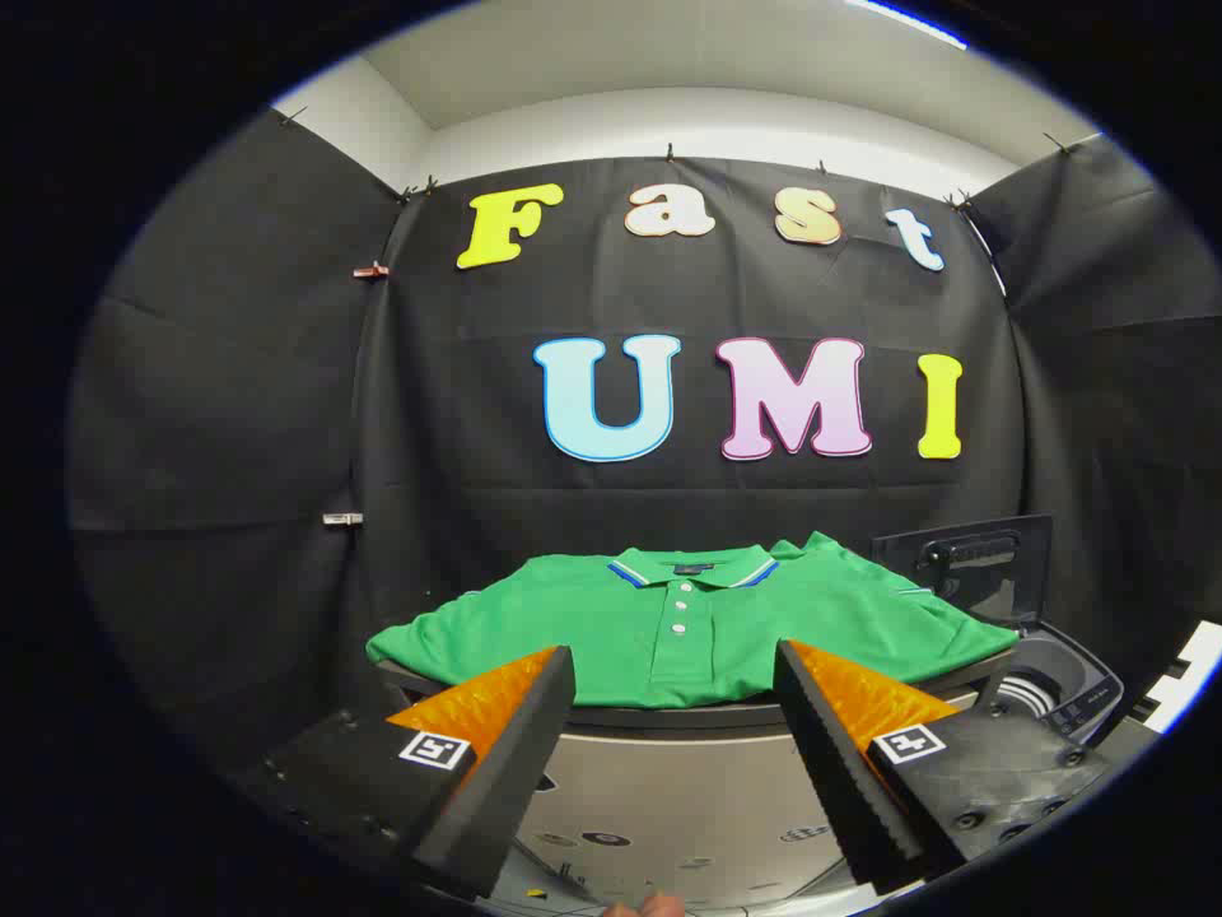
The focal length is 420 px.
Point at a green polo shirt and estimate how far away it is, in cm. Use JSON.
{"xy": [672, 619], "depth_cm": 27.3}
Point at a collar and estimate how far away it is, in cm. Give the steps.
Location: (746, 564)
Opposite edges: (612, 569), (775, 566)
Span in pixels = sqrt((775 - 612)^2 + (569 - 566)^2) = 163 px
Real span ≈ 15.6 cm
Distance from the camera = focal length * real span / span in pixels = 420 * 15.6 / 163 = 40.2 cm
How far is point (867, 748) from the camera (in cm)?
6.7
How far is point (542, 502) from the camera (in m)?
0.909
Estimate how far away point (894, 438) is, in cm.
91.7
